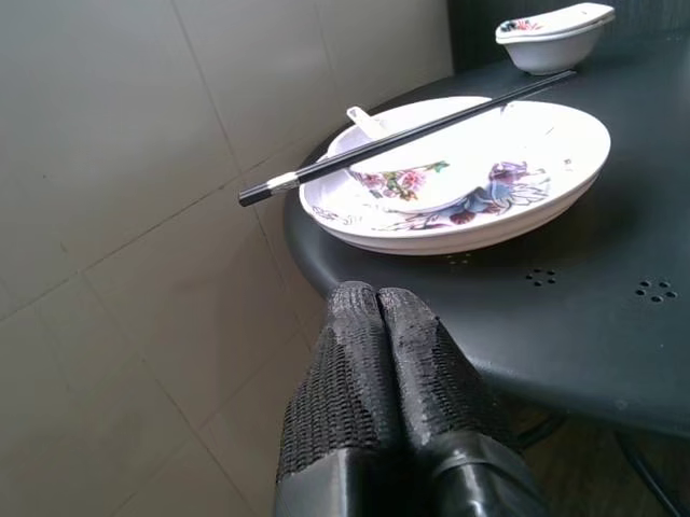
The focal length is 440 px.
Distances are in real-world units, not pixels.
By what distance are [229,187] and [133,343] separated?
0.190 m

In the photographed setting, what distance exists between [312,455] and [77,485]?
0.493 metres

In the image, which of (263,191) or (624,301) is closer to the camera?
(624,301)

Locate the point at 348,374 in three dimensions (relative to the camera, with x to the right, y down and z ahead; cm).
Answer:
(0.0, 1.7, 6.4)

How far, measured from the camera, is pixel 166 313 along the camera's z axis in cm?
46.1

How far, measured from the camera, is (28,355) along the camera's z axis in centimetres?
37.1

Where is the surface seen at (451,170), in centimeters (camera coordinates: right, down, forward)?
(7.1, -5.9, 29.7)

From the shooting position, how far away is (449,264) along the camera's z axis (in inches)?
10.60

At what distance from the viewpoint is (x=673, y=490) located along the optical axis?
0.703 m

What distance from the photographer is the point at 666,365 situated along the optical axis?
17.5 cm

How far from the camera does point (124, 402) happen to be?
1.463ft

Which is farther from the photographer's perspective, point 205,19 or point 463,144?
point 205,19

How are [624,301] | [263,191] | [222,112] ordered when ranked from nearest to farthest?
[624,301] < [263,191] < [222,112]

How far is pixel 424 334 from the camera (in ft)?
0.234

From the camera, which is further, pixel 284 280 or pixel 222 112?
pixel 284 280

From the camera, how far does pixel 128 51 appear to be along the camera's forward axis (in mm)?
381

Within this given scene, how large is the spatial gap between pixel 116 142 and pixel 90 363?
0.207 m

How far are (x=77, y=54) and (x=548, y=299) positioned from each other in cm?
39.4

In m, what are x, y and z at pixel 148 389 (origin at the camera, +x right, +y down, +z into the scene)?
(-0.211, 0.141, 0.464)

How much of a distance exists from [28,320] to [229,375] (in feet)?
0.770

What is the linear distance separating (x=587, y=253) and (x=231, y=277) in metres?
0.382

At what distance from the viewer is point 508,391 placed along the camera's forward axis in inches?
7.79

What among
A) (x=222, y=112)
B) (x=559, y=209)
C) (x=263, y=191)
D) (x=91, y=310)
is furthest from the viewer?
(x=222, y=112)
